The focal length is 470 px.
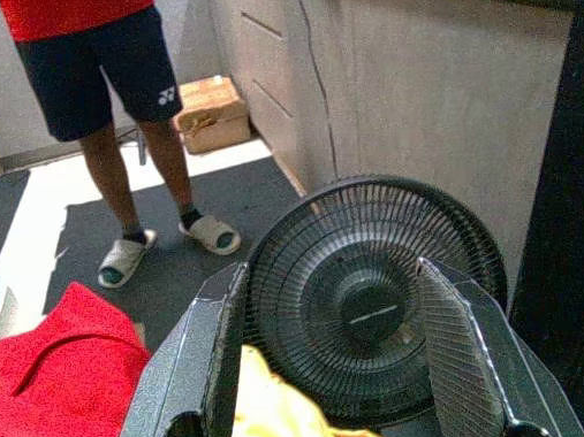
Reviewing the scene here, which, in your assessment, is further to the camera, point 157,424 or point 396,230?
point 396,230

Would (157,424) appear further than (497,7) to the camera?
No

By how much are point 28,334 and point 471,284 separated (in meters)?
0.361

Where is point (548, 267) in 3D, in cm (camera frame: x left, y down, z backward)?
(-25.6, 4.9, -47.8)

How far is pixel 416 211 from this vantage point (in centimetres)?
56.5

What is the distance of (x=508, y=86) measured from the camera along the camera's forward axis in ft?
1.770

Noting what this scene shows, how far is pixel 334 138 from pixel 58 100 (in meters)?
0.654

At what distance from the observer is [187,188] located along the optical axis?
137.3 cm

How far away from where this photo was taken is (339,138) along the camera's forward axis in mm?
1065

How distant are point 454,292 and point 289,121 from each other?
52.13 inches

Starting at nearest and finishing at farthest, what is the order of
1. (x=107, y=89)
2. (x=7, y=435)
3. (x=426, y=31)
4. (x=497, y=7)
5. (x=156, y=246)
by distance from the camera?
(x=7, y=435), (x=497, y=7), (x=426, y=31), (x=107, y=89), (x=156, y=246)

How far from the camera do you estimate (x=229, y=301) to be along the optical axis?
0.087 m

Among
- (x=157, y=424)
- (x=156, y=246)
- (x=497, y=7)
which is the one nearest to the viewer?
(x=157, y=424)

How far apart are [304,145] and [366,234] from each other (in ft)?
2.588

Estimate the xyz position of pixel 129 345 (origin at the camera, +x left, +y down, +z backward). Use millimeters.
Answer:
(113, 89, -321)

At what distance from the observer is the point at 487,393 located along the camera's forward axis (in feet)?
0.237

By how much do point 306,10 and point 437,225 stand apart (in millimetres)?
668

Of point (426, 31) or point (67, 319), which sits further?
point (426, 31)

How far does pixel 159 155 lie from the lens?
50.45 inches

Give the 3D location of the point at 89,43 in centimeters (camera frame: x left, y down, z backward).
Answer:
(46.3, -40.2, -104.8)

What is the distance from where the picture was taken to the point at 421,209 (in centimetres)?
56.5

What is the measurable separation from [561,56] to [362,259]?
292 millimetres

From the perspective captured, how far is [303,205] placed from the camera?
53.6 centimetres
